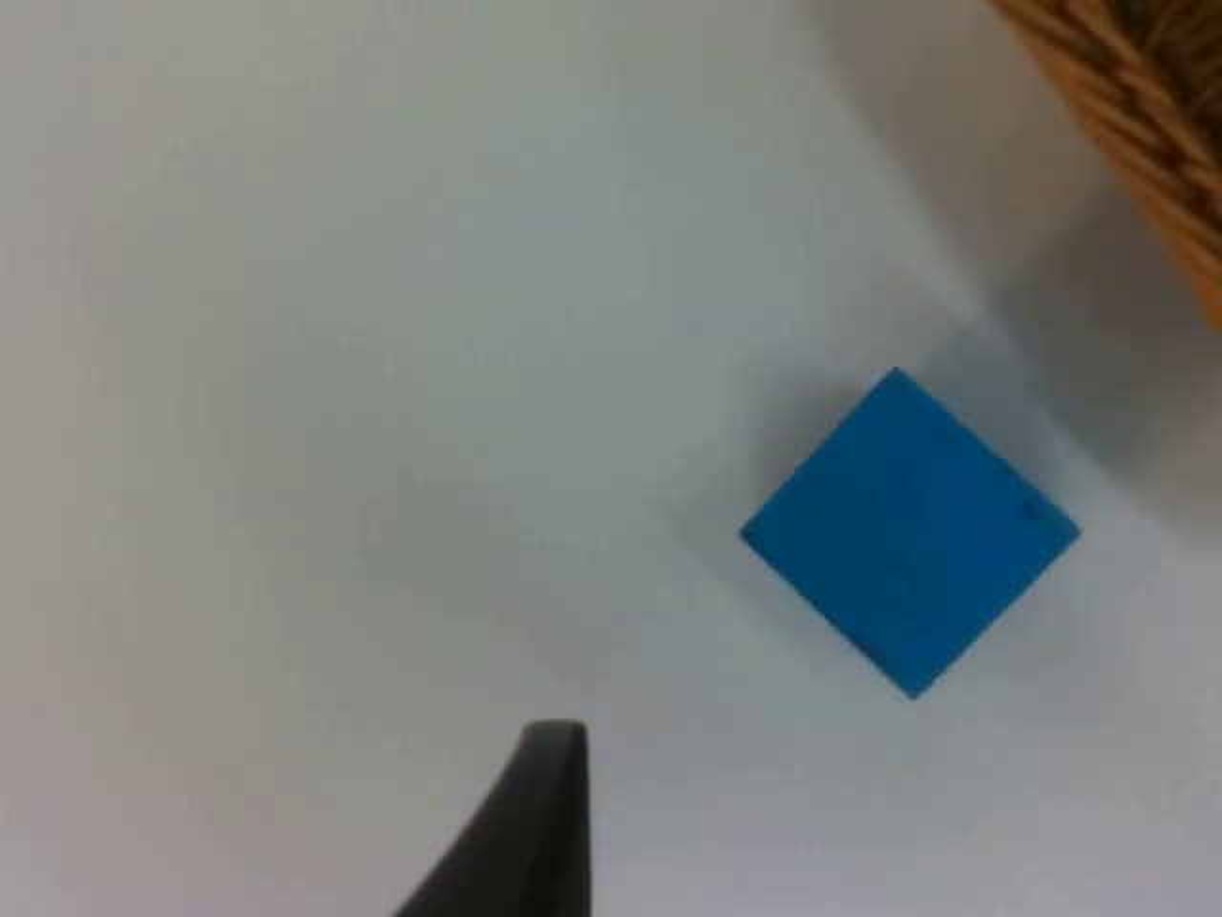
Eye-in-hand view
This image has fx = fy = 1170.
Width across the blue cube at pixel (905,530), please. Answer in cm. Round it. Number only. 5
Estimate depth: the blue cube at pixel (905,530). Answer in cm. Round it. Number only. 24
